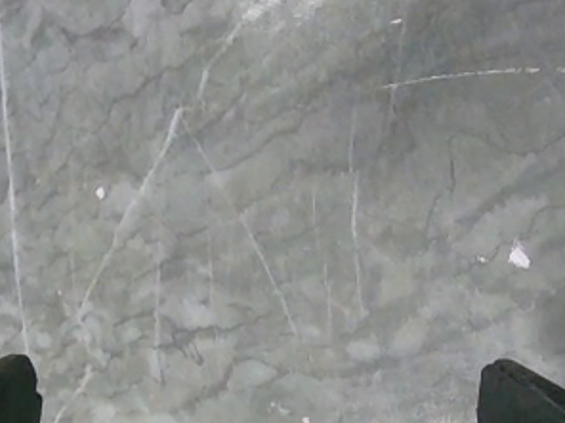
Of the spot at (480,311) and the spot at (102,416), the shallower in depth is the spot at (480,311).
The camera sees the spot at (73,422) at a depth of 0.276 m.
Of the spot at (132,103) and the spot at (480,105), the one sitting further away is the spot at (132,103).
A straight line from the spot at (73,422) to the spot at (262,305) would be 0.116 m long.
The spot at (262,305) has a depth from the camera of 0.204 m.
A straight line from the spot at (102,416) to the spot at (132,103) would be 0.115 m long.
